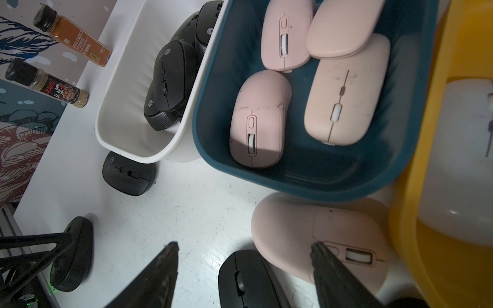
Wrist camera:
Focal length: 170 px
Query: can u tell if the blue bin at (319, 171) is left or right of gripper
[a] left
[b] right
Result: b
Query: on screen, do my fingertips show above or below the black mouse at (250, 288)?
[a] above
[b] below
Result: a
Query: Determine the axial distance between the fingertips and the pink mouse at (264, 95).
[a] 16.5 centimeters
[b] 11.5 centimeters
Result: b
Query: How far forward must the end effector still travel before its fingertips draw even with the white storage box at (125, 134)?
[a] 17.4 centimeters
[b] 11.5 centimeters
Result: a
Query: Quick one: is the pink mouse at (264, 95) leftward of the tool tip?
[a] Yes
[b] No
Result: b
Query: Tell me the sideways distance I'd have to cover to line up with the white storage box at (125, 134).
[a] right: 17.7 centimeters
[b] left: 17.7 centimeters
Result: b
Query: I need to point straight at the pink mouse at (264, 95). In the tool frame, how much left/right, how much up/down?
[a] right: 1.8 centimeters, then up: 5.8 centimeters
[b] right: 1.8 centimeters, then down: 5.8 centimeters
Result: a
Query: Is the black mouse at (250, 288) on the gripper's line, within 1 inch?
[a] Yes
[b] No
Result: b
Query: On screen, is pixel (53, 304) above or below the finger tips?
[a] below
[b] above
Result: a
